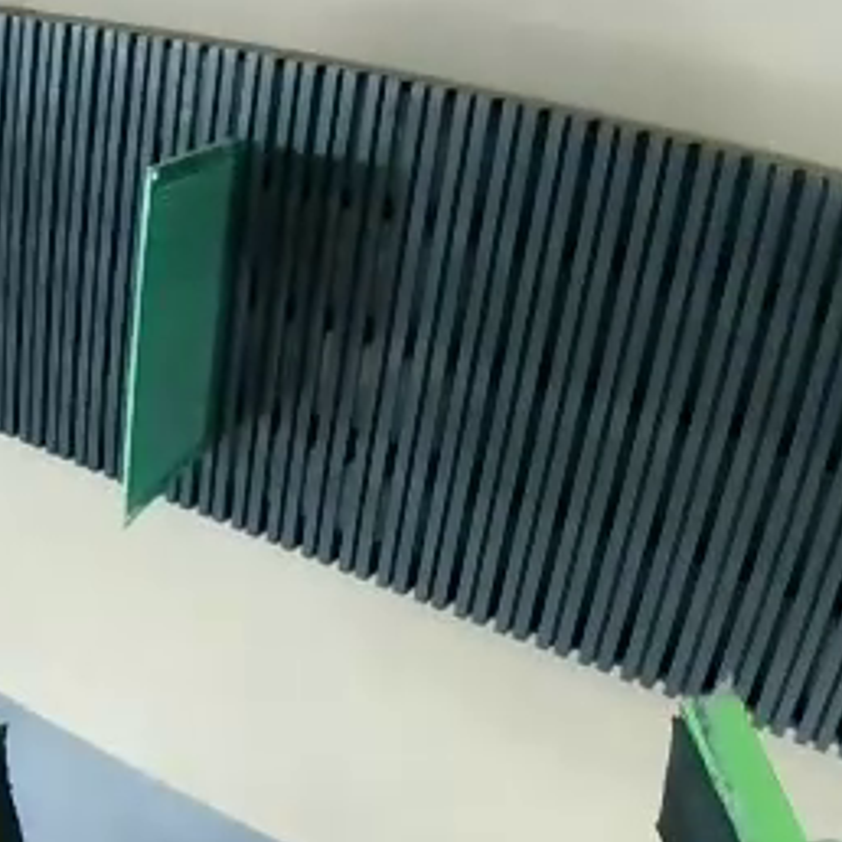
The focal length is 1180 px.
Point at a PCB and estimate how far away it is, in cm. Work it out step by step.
Location: (181, 327)
Opposite edges: (158, 497), (197, 150)
Apparent span = √((197 − 158)² + (497 − 150)²) = 349 px
Actual span ≈ 12.2 cm
Depth = focal length × actual span ÷ apparent span = 1180 × 12.2 ÷ 349 = 41.2 cm
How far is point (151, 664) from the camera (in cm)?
51.7
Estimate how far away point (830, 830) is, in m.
0.38
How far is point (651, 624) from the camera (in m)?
0.38
